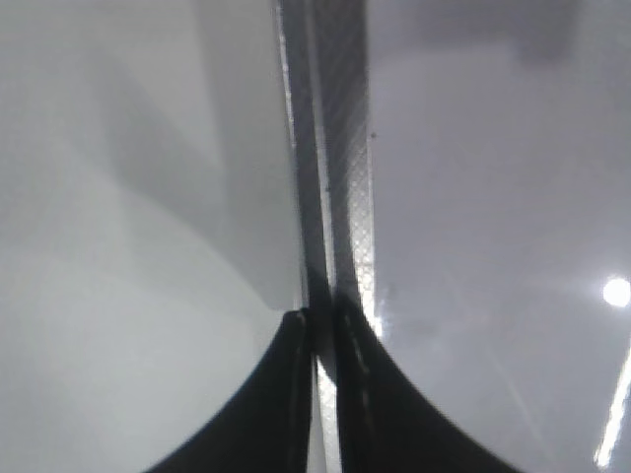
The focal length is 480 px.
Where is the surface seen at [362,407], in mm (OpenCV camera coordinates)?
(7, 30, 77)

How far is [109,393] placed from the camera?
140mm

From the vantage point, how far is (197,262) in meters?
0.13

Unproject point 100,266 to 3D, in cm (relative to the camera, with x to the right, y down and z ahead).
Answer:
(-5.4, 1.2, 12.3)

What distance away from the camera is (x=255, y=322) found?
0.446 feet

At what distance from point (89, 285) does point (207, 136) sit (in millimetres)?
50

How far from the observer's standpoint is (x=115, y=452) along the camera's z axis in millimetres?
149

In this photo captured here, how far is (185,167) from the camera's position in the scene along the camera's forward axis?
0.12 metres

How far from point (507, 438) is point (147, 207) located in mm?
147

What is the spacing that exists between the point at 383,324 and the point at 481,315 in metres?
0.03

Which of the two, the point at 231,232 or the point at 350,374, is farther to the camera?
the point at 231,232

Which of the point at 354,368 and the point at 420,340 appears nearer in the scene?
the point at 354,368

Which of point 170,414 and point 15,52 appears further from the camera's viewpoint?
point 170,414

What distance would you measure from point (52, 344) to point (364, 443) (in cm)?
10.0

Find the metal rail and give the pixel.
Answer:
(341, 149)

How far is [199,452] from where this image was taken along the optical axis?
0.07 m

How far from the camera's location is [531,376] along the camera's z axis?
0.539ft

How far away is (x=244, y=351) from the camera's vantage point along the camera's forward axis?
140mm
